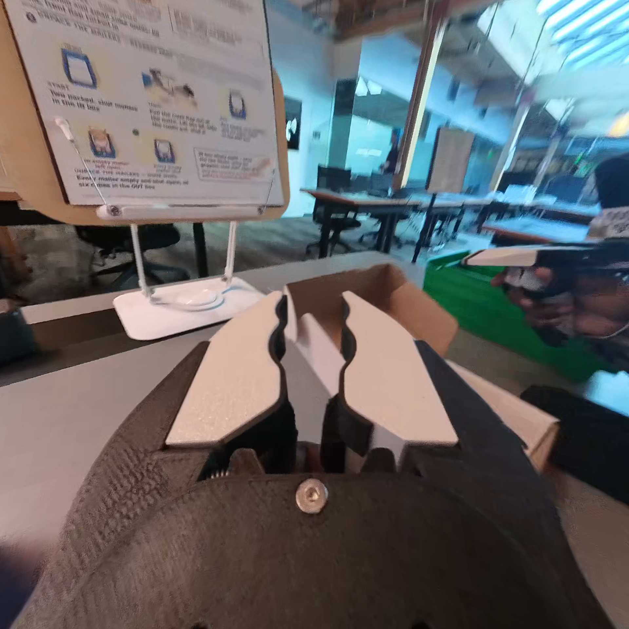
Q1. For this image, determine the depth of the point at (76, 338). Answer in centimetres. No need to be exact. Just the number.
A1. 35

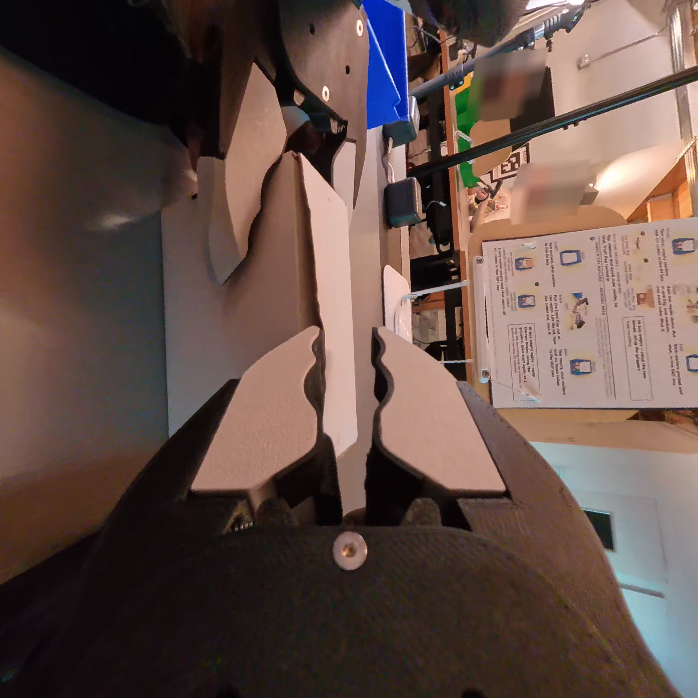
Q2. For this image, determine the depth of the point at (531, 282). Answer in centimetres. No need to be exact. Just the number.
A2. 49

